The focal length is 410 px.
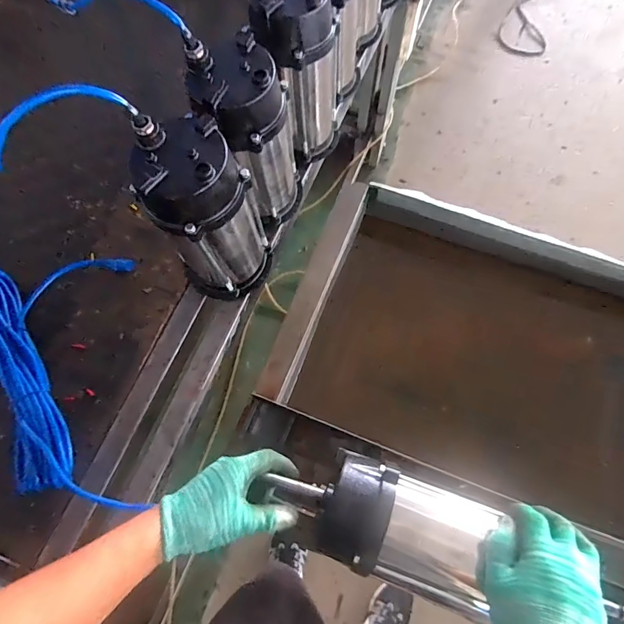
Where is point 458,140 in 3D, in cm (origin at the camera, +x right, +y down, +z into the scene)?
(61.0, -71.7, 172.6)

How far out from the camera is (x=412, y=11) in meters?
1.12

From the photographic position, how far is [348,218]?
717 mm

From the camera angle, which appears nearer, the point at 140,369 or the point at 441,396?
the point at 140,369

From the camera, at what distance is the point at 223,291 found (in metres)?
0.66

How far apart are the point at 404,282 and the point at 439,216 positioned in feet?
0.54

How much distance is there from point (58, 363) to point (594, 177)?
75.18 inches

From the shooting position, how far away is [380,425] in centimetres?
86.3

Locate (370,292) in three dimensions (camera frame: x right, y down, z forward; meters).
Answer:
(0.126, -0.043, 0.898)

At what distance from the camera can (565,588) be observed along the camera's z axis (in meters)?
0.38

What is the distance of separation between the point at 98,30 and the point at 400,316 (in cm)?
84.4

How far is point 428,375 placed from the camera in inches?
33.62

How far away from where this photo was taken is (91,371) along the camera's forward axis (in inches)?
24.63

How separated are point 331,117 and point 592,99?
1632mm

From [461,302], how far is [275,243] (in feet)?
1.31

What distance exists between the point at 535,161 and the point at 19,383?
1859mm

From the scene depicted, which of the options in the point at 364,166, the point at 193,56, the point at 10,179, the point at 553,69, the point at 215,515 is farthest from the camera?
the point at 553,69

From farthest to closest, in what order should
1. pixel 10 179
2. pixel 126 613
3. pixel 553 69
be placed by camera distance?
1. pixel 553 69
2. pixel 126 613
3. pixel 10 179

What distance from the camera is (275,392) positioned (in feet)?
1.99

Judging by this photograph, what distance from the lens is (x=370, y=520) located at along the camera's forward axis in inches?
17.46

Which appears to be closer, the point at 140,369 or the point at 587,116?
the point at 140,369

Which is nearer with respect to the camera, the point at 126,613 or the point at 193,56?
the point at 193,56

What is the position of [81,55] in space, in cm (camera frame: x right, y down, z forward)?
(-47.2, -52.7, 84.8)
